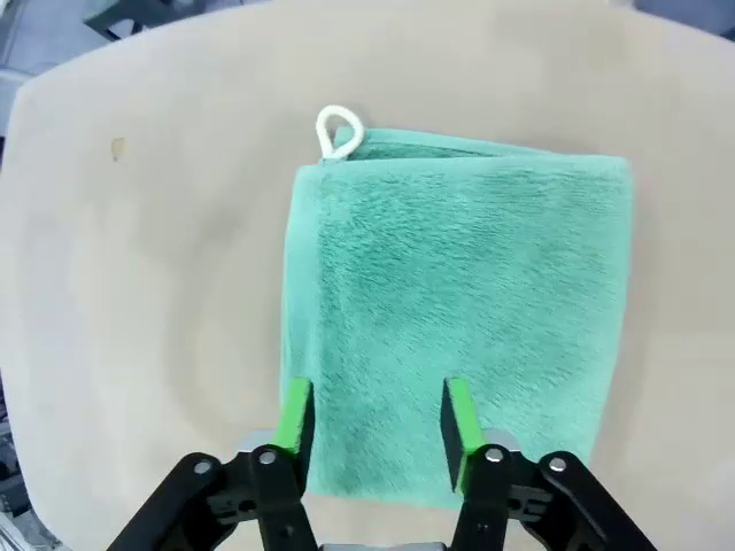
Seen from the camera, the spot at pixel (225, 321) lies at a depth of 0.26 m.
From the viewpoint of this photo, the spot at pixel (222, 293) is 0.26 m away.
The spot at pixel (218, 82) lies at roughly 0.24 m from the camera.
Along the camera's viewing axis, the spot at pixel (504, 336) is 0.19 m out.
